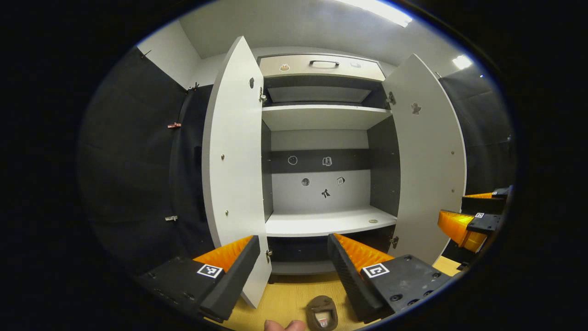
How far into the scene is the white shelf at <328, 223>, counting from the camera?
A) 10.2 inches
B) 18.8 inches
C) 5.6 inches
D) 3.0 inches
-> B) 18.8 inches
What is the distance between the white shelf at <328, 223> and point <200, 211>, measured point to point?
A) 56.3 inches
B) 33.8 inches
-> B) 33.8 inches
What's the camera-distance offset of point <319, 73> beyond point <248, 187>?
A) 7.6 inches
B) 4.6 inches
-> B) 4.6 inches
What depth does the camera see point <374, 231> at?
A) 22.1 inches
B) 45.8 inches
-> A) 22.1 inches
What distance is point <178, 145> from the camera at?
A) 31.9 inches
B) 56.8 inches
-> A) 31.9 inches
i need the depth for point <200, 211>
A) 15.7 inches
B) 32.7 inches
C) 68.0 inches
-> B) 32.7 inches
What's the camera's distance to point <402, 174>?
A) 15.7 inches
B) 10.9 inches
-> A) 15.7 inches
